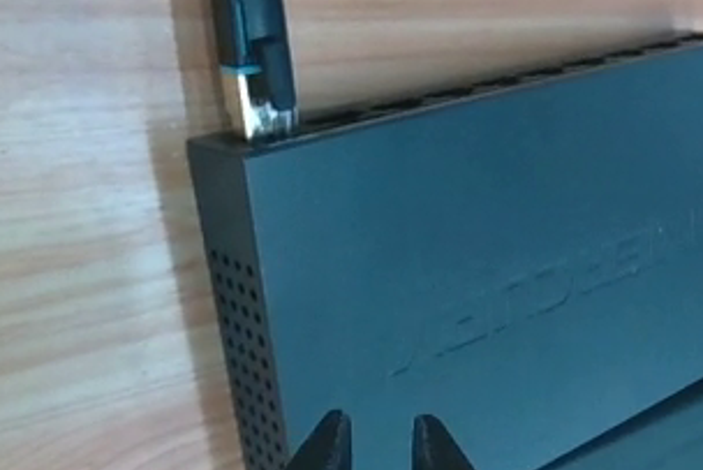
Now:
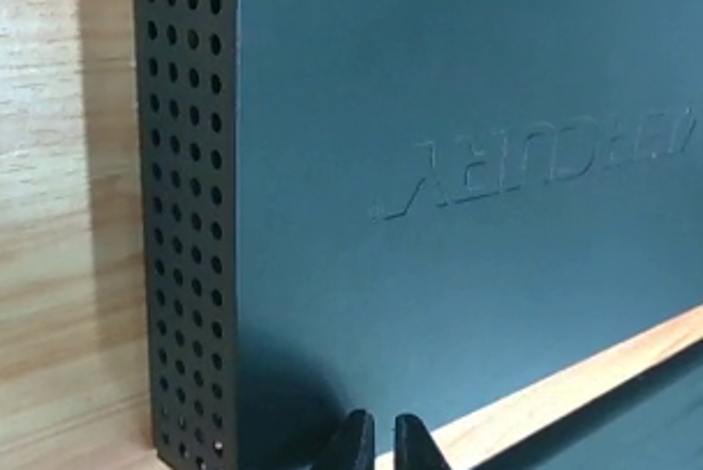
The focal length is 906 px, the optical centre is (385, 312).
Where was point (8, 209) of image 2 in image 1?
[83, 231]
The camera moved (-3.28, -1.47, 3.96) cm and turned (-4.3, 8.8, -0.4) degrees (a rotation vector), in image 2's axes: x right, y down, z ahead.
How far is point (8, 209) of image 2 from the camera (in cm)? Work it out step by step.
In image 1: (83, 231)
Lens distortion: small
With the camera's turn undone = (83, 231) rotated by (4.3, -8.8, 0.4) degrees = (-85, 151)
Disparity in x = -85 - 8 = -93 px
Pixels from centre = -85 - 385 = -470 px
Depth = (focal length * move right - pixels from centre * move ahead) / disparity = (906 * (-3.28) - (-470) * 3.96) / (-93) = (-2971.68 - (-1861.2)) / (-93) = -1110.48 / (-93) = 11.9 cm
